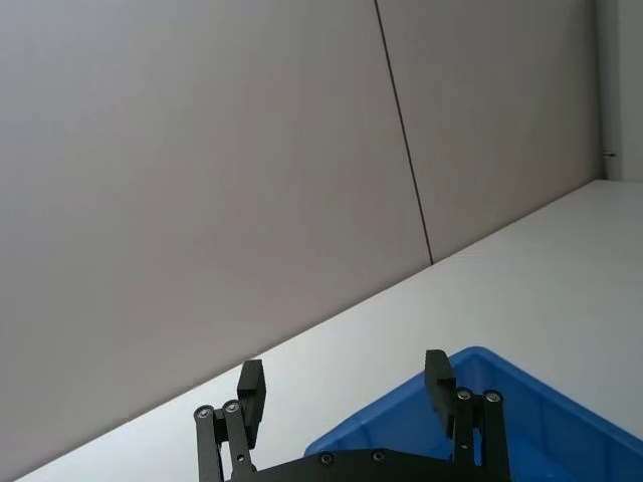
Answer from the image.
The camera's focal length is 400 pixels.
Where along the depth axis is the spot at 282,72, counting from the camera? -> It's roughly 48.9 cm from the lens.
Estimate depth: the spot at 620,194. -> That's 70.8 cm.
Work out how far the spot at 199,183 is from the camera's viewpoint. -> About 46.7 cm from the camera.
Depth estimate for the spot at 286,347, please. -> Looks like 52.6 cm.
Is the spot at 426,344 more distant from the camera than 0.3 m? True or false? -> True
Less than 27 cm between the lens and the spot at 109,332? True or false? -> False
